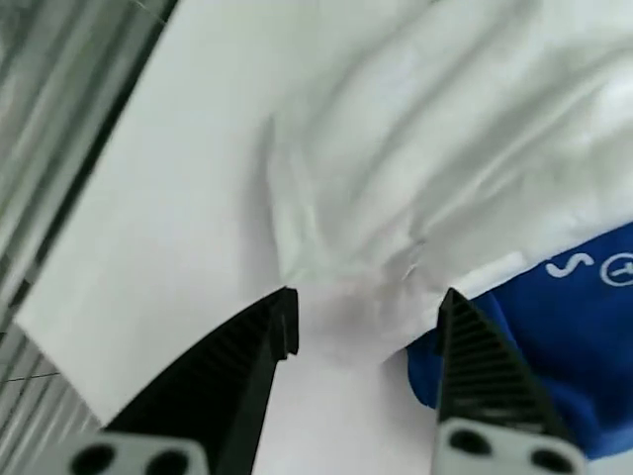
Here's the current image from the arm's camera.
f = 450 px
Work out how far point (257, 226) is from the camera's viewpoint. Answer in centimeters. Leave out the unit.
25.4
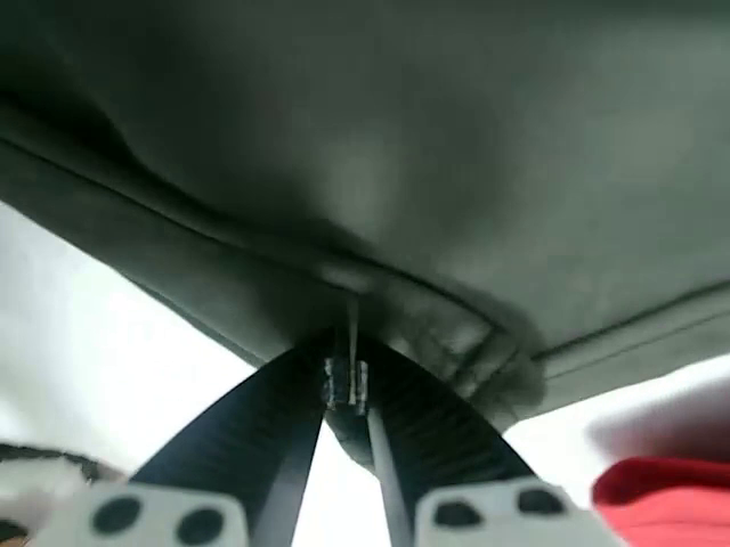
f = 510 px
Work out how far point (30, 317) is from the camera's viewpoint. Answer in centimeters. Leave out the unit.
17.1
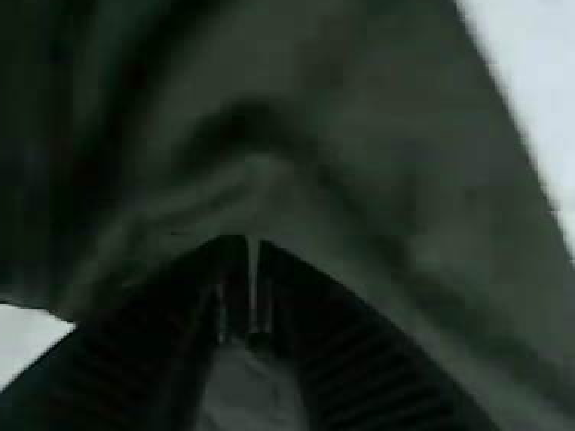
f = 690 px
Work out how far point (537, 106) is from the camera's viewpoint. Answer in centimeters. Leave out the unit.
20.7
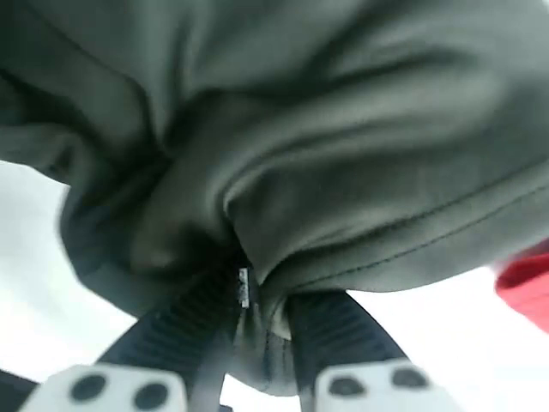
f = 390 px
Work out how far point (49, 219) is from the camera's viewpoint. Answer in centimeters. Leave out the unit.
17.9
